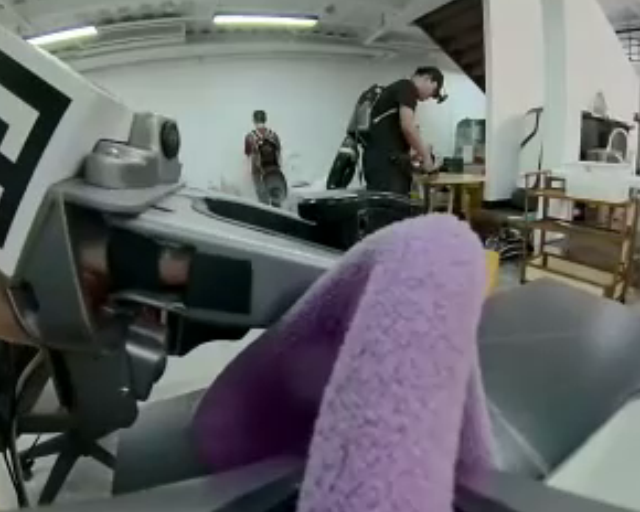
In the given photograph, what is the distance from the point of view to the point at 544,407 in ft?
0.583

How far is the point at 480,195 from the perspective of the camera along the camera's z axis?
3.220 meters

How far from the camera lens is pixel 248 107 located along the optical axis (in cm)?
464.7

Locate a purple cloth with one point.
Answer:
(378,431)

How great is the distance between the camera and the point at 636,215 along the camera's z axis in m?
1.435

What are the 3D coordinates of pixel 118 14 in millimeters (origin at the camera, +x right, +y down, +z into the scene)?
(-2437, -2862, 3281)

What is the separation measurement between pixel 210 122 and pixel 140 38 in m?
1.445

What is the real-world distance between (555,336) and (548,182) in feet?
7.648

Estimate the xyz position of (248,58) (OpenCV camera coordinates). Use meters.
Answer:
(-1.069, -2.824, 4.472)

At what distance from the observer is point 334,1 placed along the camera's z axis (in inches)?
132.97

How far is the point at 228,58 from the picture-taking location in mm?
4414

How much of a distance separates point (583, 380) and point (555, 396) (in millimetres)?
34

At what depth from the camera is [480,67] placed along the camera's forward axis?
4049 millimetres

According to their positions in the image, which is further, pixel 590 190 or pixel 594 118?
pixel 594 118

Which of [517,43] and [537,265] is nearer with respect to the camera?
[537,265]

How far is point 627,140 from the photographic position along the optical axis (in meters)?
1.715

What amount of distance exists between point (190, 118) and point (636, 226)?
5.088m

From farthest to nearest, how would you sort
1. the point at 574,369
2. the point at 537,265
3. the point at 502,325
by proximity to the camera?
the point at 537,265 → the point at 502,325 → the point at 574,369
